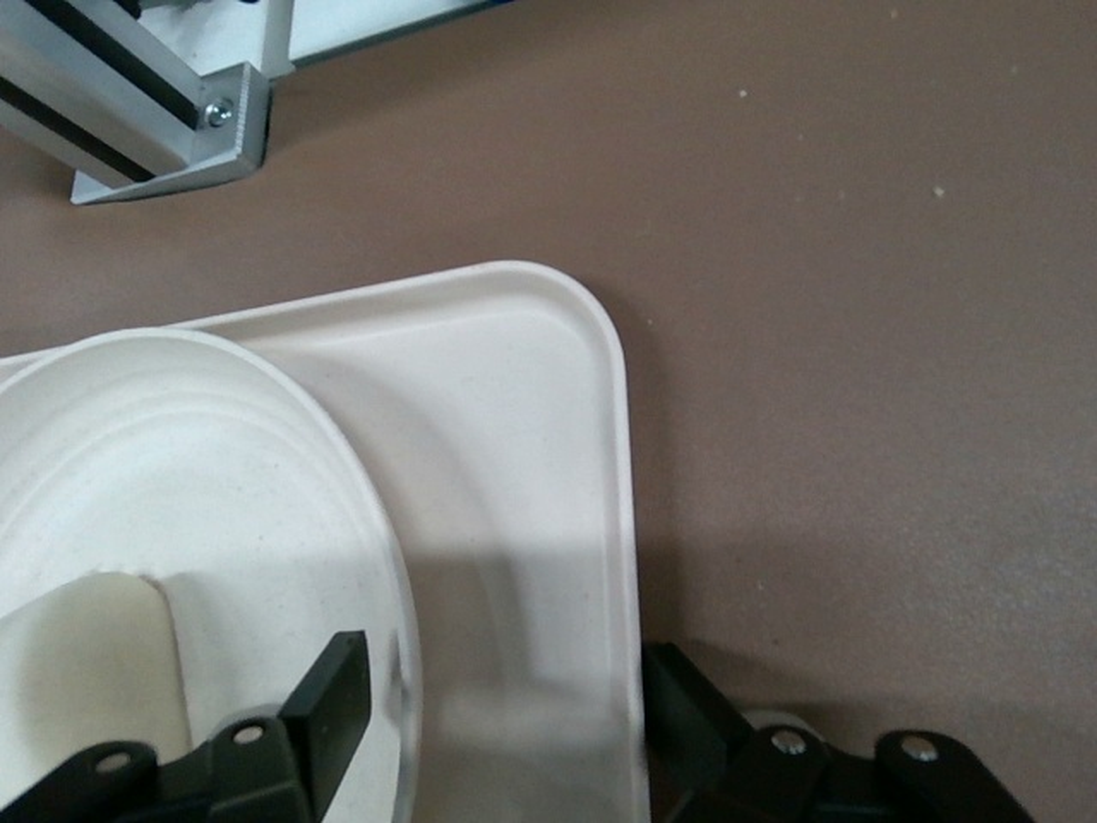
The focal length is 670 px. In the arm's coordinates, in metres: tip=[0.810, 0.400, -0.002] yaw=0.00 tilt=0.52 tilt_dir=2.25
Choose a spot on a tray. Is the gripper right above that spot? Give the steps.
Tray: at (470, 381)
Going straight down, the gripper lands at: (509, 655)
Offset right in the picture ≈ -0.008 m
Offset up in the picture ≈ 0.070 m
Picture right, in the arm's axes = (cos(yaw), sin(yaw)) = (cos(0.00), sin(0.00)) = (1.000, 0.000)
Picture up, in the arm's axes = (-sin(yaw), cos(yaw)) = (0.000, 1.000)
Move = offset right × picture right + offset up × picture up = -0.008 × (1.000, 0.000) + 0.070 × (0.000, 1.000) = (-0.008, 0.070) m
Target = tip + move = (0.810, 0.400) + (-0.008, 0.070) = (0.802, 0.470) m
Distance to move = √((-0.008)² + 0.070²) = 0.070 m
Lined up (within 0.02 m)? 0.070 ≥ 0.02, so no
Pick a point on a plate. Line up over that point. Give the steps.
Plate: at (165, 458)
Going straight down, the gripper lands at: (509, 655)
Offset right in the picture ≈ -0.109 m
Offset up in the picture ≈ 0.057 m
Picture right, in the arm's axes = (cos(yaw), sin(yaw)) = (cos(0.00), sin(0.00)) = (1.000, 0.000)
Picture up, in the arm's axes = (-sin(yaw), cos(yaw)) = (0.000, 1.000)
Move = offset right × picture right + offset up × picture up = -0.109 × (1.000, 0.000) + 0.057 × (0.000, 1.000) = (-0.109, 0.057) m
Target = tip + move = (0.810, 0.400) + (-0.109, 0.057) = (0.701, 0.457) m
Distance to move = √((-0.109)² + 0.057²) = 0.123 m
Lined up before moving (within 0.02 m)? 0.123 ≥ 0.02, so no
